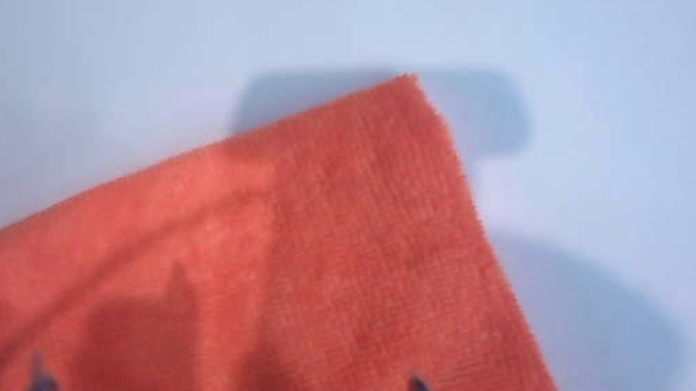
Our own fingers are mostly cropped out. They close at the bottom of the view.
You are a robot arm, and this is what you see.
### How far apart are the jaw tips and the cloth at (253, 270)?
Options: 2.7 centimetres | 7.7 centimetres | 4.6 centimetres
7.7 centimetres

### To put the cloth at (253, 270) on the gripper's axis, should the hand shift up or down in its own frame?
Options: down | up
down

